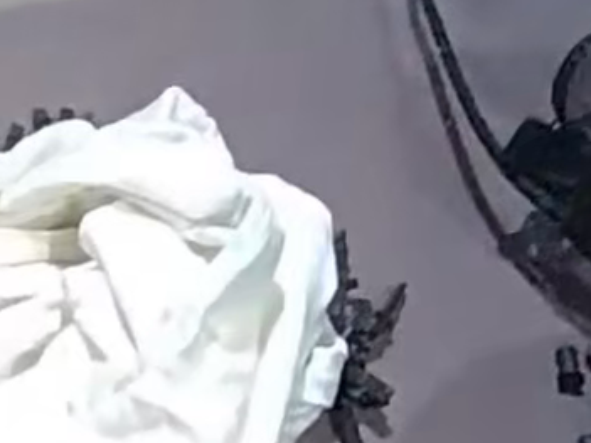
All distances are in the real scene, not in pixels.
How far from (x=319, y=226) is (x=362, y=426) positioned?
0.06m

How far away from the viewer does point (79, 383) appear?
332 mm

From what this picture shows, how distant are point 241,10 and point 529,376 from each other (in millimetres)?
273

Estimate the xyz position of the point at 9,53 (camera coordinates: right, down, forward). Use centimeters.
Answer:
(-14.2, -8.4, 57.9)

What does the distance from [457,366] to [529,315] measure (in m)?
0.04

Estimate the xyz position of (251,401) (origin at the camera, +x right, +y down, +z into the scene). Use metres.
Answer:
(-0.012, 0.050, 0.333)

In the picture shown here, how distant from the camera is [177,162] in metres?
0.38

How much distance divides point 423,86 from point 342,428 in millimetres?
209

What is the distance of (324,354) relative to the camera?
0.36 meters

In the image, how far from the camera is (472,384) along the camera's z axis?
0.39 m

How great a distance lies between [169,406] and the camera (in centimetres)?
31.8

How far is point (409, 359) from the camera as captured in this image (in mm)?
399

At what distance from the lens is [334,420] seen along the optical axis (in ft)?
1.20

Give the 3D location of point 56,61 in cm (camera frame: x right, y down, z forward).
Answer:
(-12.0, -8.0, 58.7)

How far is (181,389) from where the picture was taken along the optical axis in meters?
0.32

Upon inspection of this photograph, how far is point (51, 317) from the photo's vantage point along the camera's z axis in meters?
0.36

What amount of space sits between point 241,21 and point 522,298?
0.24m
